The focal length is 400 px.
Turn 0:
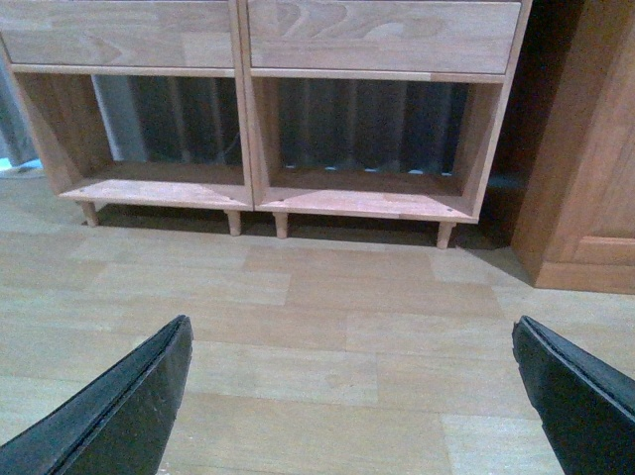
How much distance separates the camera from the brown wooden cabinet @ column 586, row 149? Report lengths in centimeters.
80.0
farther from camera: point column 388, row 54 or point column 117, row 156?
point column 117, row 156
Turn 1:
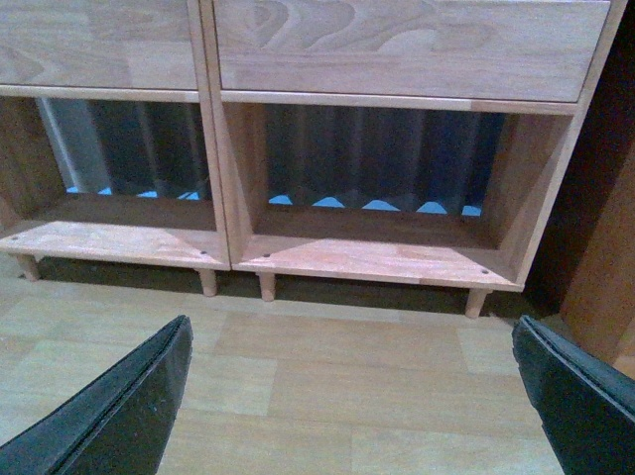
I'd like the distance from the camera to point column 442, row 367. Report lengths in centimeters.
77.9
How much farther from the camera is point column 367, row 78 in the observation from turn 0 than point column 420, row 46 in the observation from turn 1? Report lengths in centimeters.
29.7
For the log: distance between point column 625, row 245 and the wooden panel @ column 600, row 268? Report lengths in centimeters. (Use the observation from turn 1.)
7.8
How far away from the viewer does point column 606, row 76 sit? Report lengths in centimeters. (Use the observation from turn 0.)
73.8
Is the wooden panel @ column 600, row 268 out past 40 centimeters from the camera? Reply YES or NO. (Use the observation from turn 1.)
YES
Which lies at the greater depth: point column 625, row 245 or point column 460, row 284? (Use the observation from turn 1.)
point column 460, row 284
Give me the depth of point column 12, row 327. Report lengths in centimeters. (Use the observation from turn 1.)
85.7
